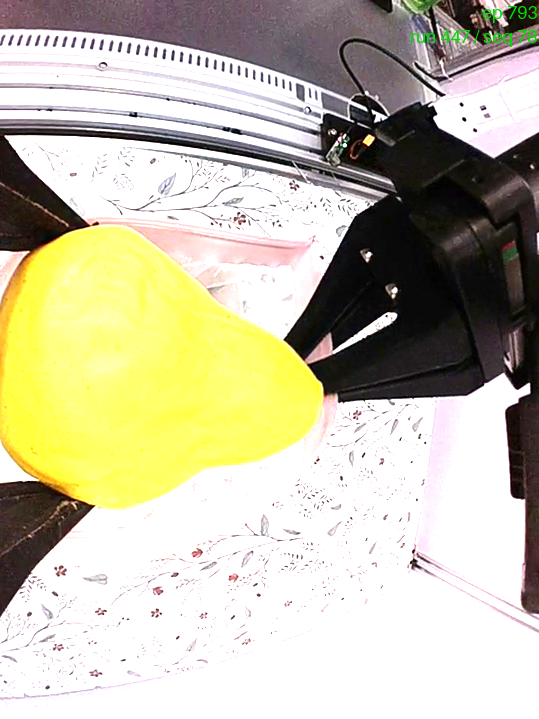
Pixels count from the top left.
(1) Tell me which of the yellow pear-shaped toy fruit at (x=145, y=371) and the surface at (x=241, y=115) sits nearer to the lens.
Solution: the yellow pear-shaped toy fruit at (x=145, y=371)
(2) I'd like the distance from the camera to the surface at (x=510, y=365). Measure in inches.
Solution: 5.3 in
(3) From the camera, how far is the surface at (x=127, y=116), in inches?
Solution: 13.4 in
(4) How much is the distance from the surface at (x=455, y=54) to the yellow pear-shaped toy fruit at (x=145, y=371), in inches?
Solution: 40.2 in
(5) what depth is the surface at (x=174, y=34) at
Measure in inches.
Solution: 13.6 in
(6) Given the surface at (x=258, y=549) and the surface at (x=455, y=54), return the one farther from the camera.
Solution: the surface at (x=455, y=54)
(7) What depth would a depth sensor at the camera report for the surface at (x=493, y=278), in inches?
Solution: 3.3 in
